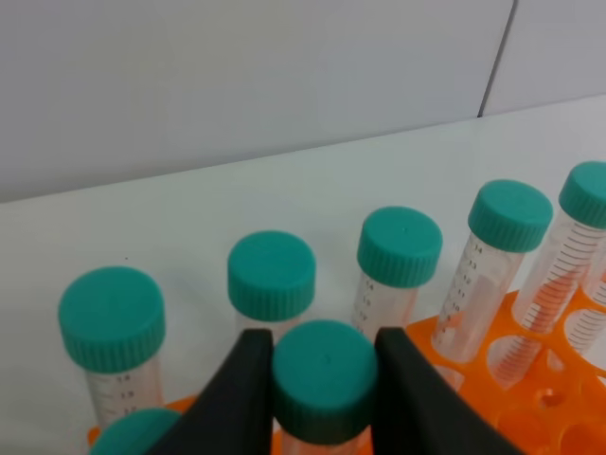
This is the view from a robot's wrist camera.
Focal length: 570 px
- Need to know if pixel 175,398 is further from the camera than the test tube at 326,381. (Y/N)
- Y
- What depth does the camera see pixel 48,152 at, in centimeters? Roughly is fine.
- About 33 centimeters
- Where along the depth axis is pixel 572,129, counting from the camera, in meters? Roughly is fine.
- About 0.47 meters
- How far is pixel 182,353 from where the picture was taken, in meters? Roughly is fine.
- About 0.27 meters
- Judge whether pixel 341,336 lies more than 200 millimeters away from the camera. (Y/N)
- N
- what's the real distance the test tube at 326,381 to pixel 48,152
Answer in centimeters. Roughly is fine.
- About 29 centimeters
